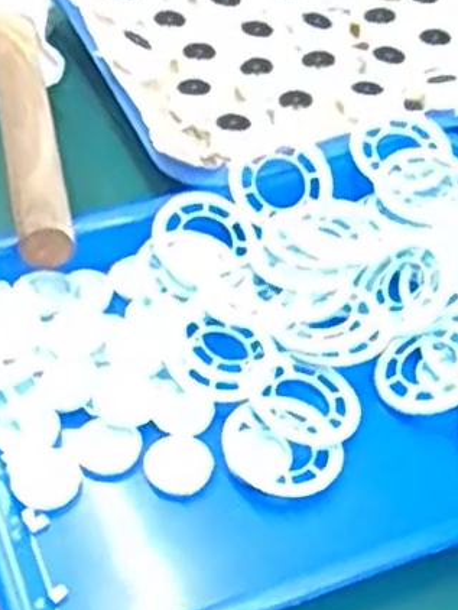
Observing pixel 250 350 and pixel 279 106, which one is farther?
pixel 279 106

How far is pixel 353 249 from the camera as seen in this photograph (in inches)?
21.67

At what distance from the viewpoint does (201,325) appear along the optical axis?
52.3 centimetres

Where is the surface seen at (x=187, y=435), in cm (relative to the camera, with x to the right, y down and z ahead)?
(-2.0, 6.3, 48.6)

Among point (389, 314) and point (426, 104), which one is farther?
point (426, 104)

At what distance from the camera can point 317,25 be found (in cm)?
67.3

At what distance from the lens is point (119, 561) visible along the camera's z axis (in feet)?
1.462

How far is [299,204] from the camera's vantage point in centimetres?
57.2

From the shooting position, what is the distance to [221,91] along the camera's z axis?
24.70 inches

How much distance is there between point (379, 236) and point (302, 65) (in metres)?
0.141

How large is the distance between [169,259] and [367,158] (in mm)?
132

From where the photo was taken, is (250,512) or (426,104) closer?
(250,512)

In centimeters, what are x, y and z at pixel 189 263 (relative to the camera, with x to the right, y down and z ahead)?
(-2.1, -2.1, 55.0)

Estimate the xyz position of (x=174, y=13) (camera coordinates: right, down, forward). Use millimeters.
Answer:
(-34, -181, 672)

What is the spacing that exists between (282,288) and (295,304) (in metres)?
0.013

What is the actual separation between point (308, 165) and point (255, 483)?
0.673ft

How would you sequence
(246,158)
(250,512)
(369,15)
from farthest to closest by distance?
(369,15) > (246,158) > (250,512)

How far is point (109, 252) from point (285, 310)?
0.339 ft

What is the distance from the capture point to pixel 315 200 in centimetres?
57.7

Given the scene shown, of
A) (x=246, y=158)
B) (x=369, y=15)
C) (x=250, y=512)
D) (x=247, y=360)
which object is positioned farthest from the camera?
(x=369, y=15)

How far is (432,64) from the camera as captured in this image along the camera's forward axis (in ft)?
2.126

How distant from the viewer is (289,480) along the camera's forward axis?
18.41 inches

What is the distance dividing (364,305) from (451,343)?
49 millimetres
